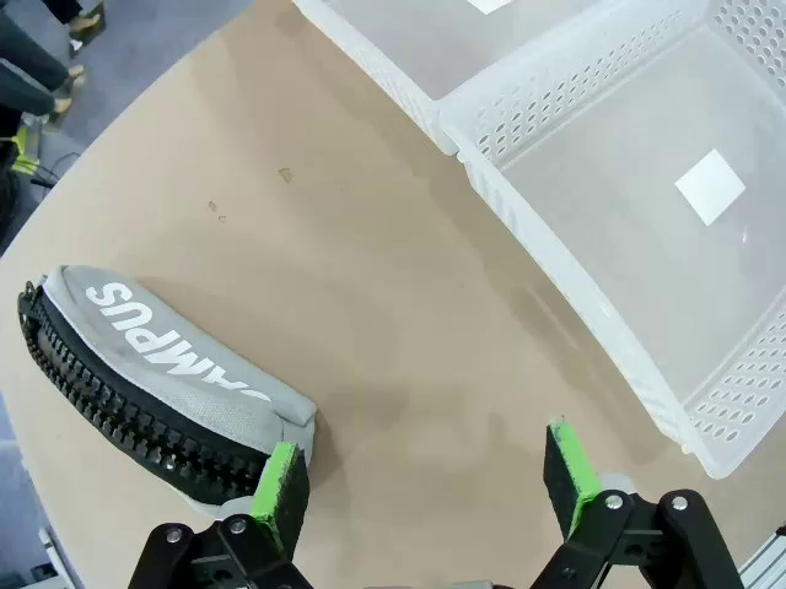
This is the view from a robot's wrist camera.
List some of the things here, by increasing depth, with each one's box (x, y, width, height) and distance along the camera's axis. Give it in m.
white plastic basket: [441, 0, 345, 477]; 0.250 m
white plastic basket: [294, 0, 304, 155]; 0.280 m

